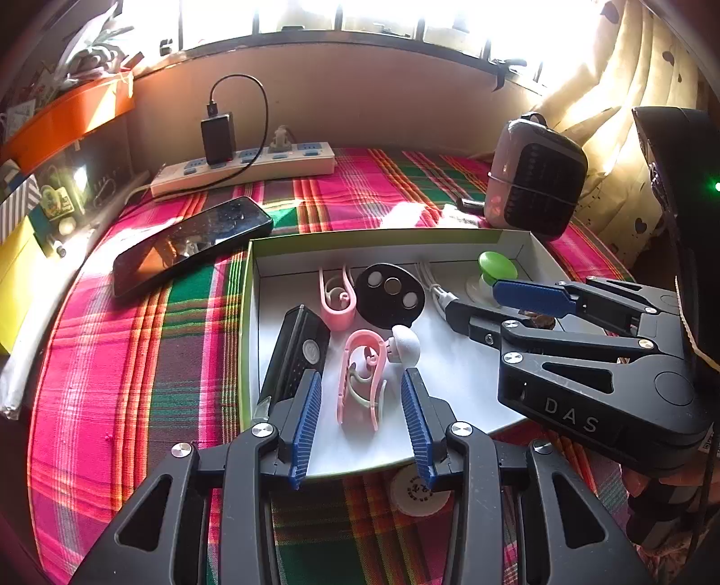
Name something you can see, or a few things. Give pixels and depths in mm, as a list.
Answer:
- pink clip (362, 378): 146 mm
- round white disc (418, 491): 99 mm
- white box (450, 383): 155 mm

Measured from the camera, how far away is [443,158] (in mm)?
432

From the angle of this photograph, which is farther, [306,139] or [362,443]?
[306,139]

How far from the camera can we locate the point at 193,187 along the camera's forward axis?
28.4cm

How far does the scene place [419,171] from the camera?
371 millimetres

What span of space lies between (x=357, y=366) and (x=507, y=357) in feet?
0.288

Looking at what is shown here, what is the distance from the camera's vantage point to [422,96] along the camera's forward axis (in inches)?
14.88

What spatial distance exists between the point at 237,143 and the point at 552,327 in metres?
0.513

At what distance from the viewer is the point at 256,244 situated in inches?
6.72

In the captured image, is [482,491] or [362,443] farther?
[362,443]

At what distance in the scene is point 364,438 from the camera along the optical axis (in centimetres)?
13.0

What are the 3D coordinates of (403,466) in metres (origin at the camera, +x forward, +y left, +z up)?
(0.108, -0.019, -0.072)

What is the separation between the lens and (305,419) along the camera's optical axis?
0.289ft

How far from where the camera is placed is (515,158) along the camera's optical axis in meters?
0.210

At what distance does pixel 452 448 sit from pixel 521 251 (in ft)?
0.726

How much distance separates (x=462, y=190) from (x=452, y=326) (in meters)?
0.275

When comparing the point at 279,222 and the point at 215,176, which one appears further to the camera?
the point at 215,176

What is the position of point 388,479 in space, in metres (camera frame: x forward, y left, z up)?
(0.117, -0.014, -0.085)
